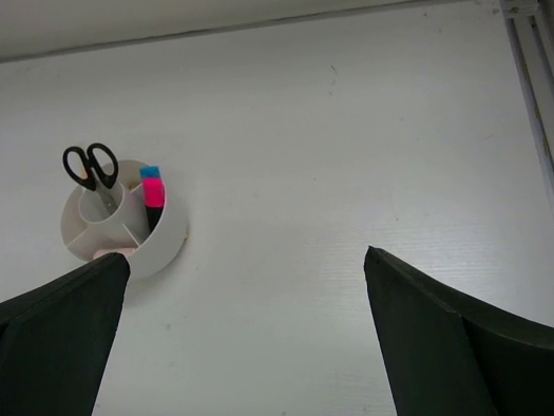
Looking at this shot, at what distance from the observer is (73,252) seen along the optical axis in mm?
498

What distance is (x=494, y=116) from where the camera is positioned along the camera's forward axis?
57.8 cm

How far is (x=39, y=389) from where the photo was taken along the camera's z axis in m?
0.089

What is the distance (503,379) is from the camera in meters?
0.066

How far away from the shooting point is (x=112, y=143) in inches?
27.34

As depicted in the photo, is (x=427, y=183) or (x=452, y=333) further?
(x=427, y=183)

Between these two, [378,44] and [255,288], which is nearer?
[255,288]

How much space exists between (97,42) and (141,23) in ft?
0.386

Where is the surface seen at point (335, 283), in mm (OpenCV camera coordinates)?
(71, 92, 515)

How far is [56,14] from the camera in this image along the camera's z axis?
769 mm

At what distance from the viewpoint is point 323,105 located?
2.109 feet

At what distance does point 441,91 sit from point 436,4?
186mm

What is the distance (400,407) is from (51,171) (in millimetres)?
722

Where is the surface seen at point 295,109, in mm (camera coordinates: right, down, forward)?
(29, -153, 649)

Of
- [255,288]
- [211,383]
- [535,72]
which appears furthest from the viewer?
[535,72]

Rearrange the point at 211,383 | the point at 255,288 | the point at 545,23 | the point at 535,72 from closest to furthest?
the point at 211,383 < the point at 255,288 < the point at 535,72 < the point at 545,23

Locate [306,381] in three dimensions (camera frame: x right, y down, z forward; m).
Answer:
(0.033, 0.196, 0.471)

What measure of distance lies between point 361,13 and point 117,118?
46.0 cm

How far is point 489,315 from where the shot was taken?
3.42 inches

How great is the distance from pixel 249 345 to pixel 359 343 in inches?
5.08

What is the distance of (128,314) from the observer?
0.549 metres

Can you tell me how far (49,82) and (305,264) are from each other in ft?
2.103

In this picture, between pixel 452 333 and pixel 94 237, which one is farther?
pixel 94 237
